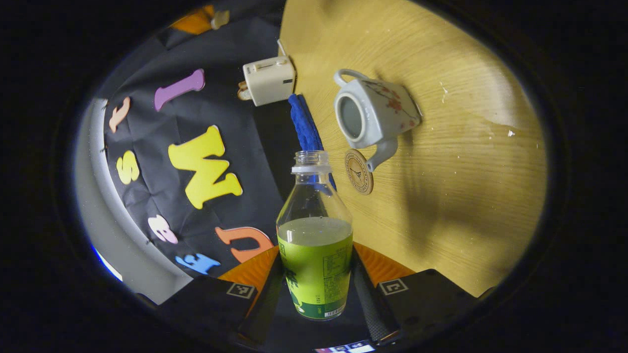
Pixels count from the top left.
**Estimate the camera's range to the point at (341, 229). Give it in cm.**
9.9

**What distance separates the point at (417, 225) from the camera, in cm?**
21.8

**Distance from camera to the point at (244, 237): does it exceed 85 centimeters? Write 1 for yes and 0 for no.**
0

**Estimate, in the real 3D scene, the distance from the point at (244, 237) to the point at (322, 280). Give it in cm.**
69.5

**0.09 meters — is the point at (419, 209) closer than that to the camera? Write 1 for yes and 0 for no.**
0

